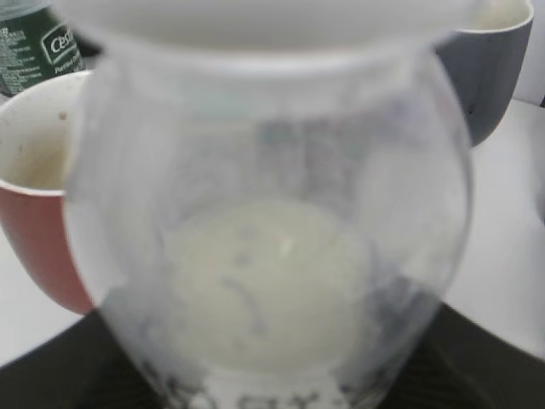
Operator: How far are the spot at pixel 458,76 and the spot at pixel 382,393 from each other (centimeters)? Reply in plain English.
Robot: Approximately 18.1 centimetres.
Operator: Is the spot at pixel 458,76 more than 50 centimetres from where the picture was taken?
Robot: no
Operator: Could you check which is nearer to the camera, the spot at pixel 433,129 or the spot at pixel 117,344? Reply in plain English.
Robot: I'd say the spot at pixel 117,344.
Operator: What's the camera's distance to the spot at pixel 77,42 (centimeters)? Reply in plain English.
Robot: 30.6 centimetres, roughly.
